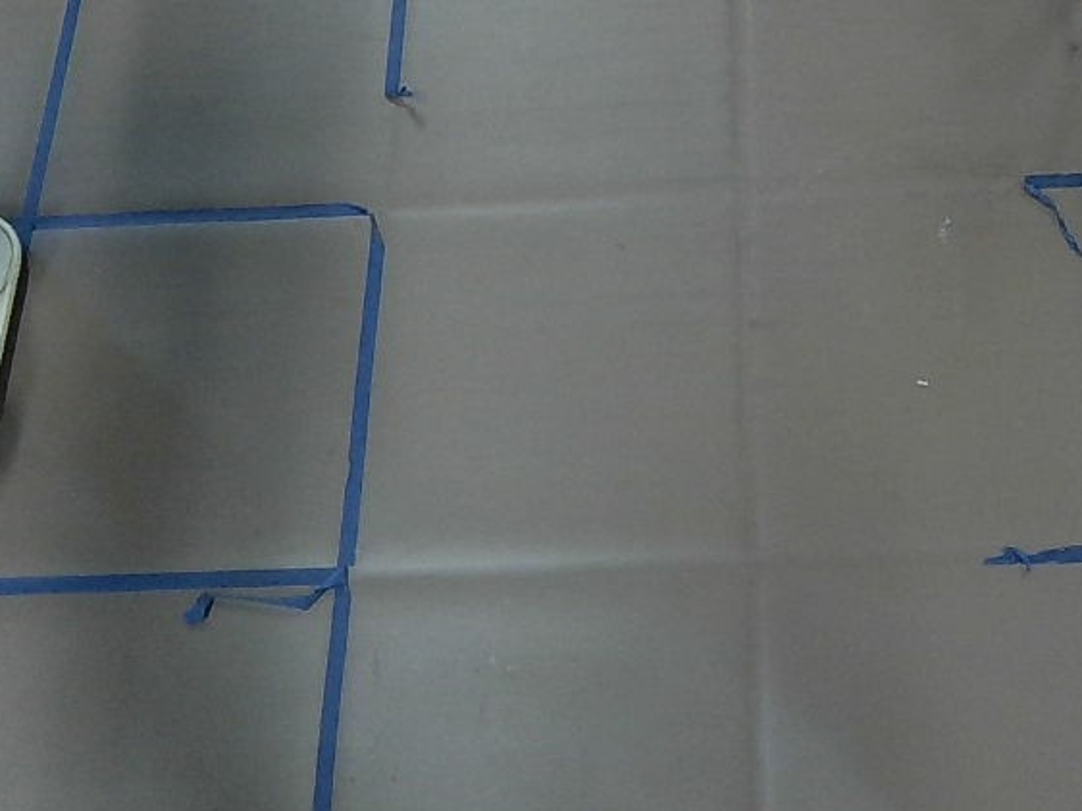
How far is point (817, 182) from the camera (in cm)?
88.3
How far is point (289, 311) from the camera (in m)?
0.872
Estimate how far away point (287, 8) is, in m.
0.965
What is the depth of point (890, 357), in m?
0.834
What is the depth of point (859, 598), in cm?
77.4
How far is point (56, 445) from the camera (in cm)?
83.8
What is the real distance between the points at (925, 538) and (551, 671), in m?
0.228
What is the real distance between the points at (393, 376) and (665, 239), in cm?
19.1
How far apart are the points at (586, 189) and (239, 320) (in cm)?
23.9
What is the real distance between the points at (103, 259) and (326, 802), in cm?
38.3
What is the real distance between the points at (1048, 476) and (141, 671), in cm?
54.0
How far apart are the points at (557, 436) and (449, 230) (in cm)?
16.0
